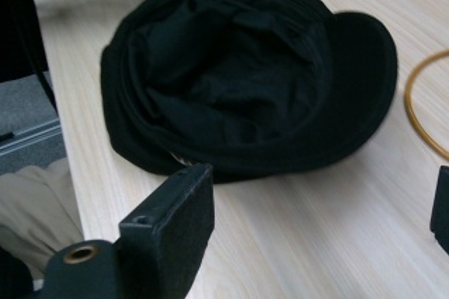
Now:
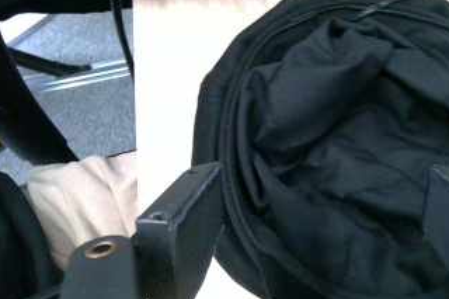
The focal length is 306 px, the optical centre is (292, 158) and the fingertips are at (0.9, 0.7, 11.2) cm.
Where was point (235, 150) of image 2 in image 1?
[131, 84]
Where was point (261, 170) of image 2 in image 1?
[153, 94]
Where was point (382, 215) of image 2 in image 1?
[243, 105]
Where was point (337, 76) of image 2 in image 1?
[192, 24]
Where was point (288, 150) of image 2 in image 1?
[172, 81]
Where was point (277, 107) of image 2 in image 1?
[155, 50]
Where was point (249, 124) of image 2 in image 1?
[137, 66]
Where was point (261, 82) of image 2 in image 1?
[142, 38]
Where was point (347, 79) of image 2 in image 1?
[199, 23]
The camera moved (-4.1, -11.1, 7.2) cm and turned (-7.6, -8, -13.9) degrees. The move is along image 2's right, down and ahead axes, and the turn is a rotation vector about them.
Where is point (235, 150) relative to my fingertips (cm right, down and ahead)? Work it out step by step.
In image 1: (131, 84)
Lens distortion: small
Corrected for the turn = (131, 84) rotated by (7.6, 8, 13.9) degrees = (202, 14)
Disparity in y = 14 − 150 = -136 px
Pixels from centre = 14 − 158 = -144 px
Depth = (focal length × move down − pixels from centre × move ahead) / disparity = (306 × (-11.1) − (-144) × 7.2) / (-136) = (-3396.6 − (-1036.8)) / (-136) = -2359.8 / (-136) = 17.4 cm
Right of the camera = (x − centre x) × depth / focal length = (235 − 292) × 17.4 / 306 = -3.2 cm
Down from the camera = (y − centre y) × depth / focal length = (150 − 158) × 17.4 / 306 = -0.5 cm
From the fingertips = (right, down, depth) − fingertips = (-3.2, -0.5, 17.4) − (0.9, 0.7, 11.2) = (-4.1, -1.2, 6.2) cm
Would the fingertips close on that exact spot? no
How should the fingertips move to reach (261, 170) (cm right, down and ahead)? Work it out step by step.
In image 1: (153, 94)
Lens distortion: small
Corrected for the turn = (153, 94) rotated by (7.6, 8, 13.9) degrees = (220, 28)
Disparity in y = 28 − 170 = -142 px
Pixels from centre = 28 − 158 = -130 px
Depth = (focal length × move down − pixels from centre × move ahead) / disparity = (306 × (-11.1) − (-130) × 7.2) / (-142) = (-3396.6 − (-936)) / (-142) = -2460.6 / (-142) = 17.3 cm
Right of the camera = (x − centre x) × depth / focal length = (261 − 292) × 17.3 / 306 = -1.8 cm
Down from the camera = (y − centre y) × depth / focal length = (170 − 158) × 17.3 / 306 = 0.7 cm
From the fingertips = (right, down, depth) − fingertips = (-1.8, 0.7, 17.3) − (0.9, 0.7, 11.2) = (-2.7, 0.0, 6.1) cm
Would the fingertips close on that exact spot? no
